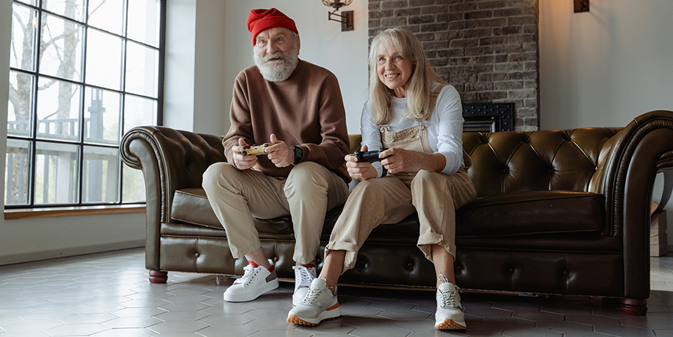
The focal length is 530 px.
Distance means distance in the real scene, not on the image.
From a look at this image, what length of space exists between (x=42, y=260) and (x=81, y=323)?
1.85m

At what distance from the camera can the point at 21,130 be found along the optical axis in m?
3.50

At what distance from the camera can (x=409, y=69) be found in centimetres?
206

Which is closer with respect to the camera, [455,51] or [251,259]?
[251,259]

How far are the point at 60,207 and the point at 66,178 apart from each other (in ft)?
0.77

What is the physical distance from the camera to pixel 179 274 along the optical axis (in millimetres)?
2734

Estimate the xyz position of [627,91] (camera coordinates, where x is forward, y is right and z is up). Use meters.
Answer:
(4.30, 2.38, 0.63)

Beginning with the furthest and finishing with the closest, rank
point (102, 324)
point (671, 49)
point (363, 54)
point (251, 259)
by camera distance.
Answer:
1. point (363, 54)
2. point (671, 49)
3. point (251, 259)
4. point (102, 324)

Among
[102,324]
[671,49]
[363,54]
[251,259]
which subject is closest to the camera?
[102,324]

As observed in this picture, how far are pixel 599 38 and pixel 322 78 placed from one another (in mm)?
3194

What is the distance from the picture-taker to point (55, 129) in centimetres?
377

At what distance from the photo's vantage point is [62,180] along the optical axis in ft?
12.6

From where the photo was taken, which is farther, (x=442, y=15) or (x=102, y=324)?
(x=442, y=15)

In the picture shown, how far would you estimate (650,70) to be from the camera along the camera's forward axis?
4238 mm

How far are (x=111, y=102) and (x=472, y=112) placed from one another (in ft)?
9.92

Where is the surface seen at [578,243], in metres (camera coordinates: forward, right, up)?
(1.90, 0.87, -0.27)

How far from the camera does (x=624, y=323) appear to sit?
1.73 meters

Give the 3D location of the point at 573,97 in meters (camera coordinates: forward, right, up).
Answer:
(4.45, 2.01, 0.60)

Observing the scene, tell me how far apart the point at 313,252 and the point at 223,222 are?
0.38m

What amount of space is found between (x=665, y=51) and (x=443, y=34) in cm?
176

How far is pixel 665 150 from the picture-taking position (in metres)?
1.82

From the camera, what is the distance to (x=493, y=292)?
6.72 ft

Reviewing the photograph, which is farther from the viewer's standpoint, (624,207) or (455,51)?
(455,51)
